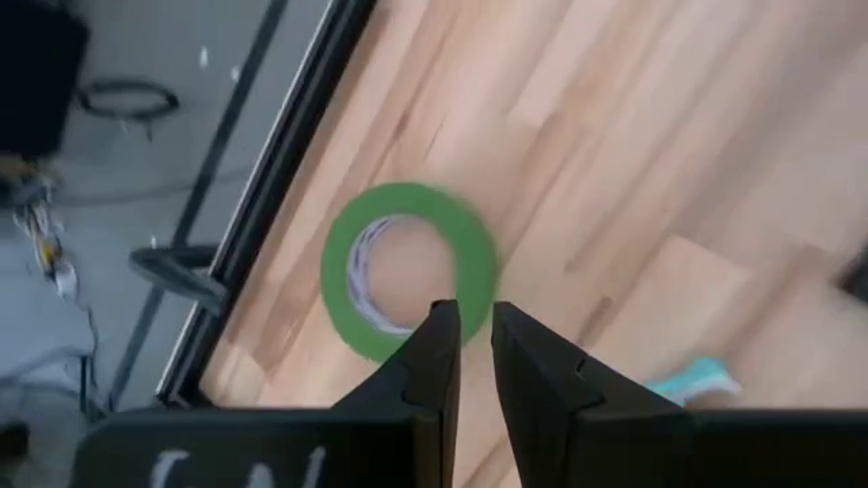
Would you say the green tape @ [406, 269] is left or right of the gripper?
Left.

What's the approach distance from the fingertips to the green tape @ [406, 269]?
About 0.191m.

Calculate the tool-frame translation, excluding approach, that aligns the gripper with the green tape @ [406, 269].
Left: 0.033m, down: 0.065m.

